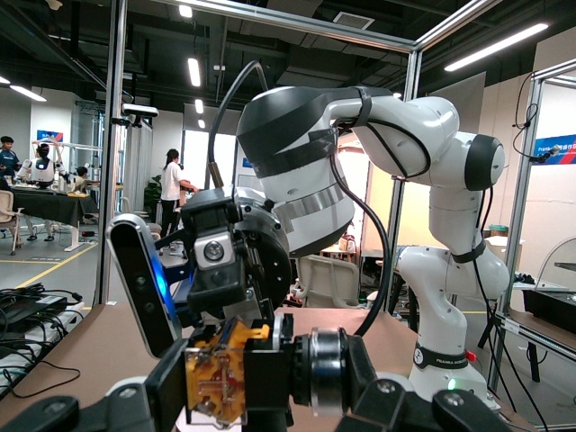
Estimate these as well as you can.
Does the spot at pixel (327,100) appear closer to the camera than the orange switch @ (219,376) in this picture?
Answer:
No
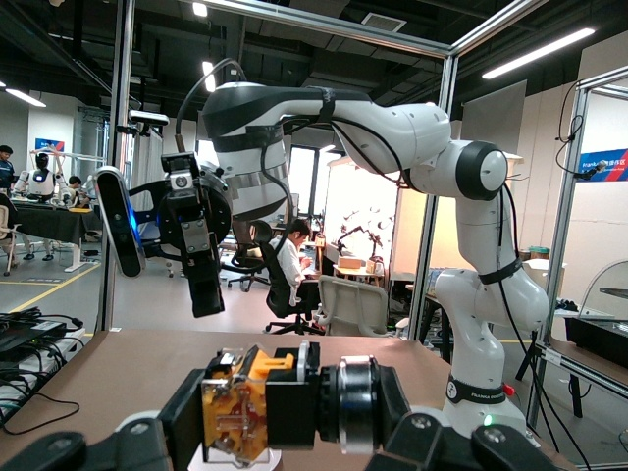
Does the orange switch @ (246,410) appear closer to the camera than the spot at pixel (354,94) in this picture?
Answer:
Yes
